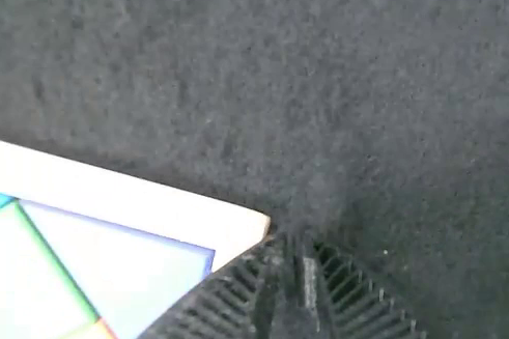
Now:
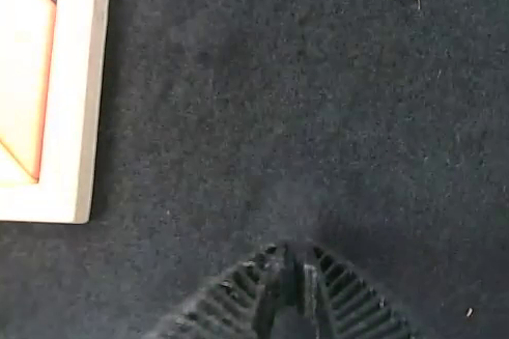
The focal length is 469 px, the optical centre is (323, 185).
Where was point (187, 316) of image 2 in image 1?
on the gripper
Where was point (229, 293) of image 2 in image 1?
on the gripper
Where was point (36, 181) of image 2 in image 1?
out of view
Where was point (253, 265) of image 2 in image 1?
on the gripper
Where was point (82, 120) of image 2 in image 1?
out of view
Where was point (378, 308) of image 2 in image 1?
on the gripper
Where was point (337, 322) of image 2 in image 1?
on the gripper
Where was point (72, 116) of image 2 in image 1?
out of view
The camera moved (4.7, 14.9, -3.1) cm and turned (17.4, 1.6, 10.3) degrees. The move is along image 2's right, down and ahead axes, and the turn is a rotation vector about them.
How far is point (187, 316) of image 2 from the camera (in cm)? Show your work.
In image 1: it moves with the camera, so can't triangulate
Depth ≈ 9.8 cm
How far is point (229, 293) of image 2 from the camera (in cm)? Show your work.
In image 1: it moves with the camera, so can't triangulate
Depth ≈ 10.7 cm
